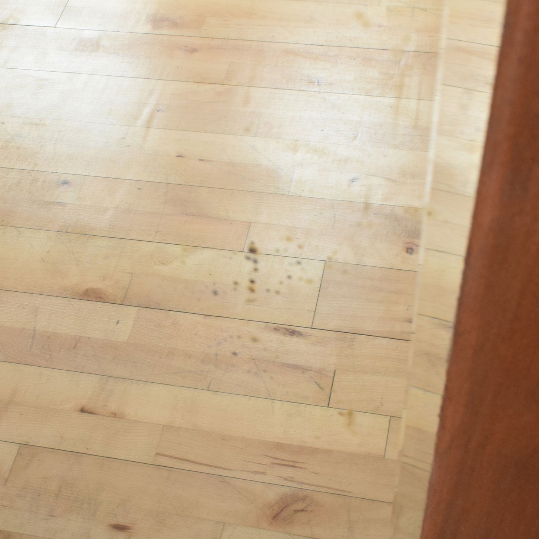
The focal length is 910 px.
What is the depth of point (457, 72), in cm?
48.3
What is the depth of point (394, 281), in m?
1.128
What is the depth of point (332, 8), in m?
1.389
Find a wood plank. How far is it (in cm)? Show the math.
Pixel: (278, 463)
Edge pixels: (159, 444), (394, 480)
Size in pixels = sqrt((394 - 159)^2 + (480 - 444)^2) = 238 px
True size: about 27.0 cm
Depth = focal length * true size / size in pixels = 910 * 27.0 / 238 = 103.2 cm
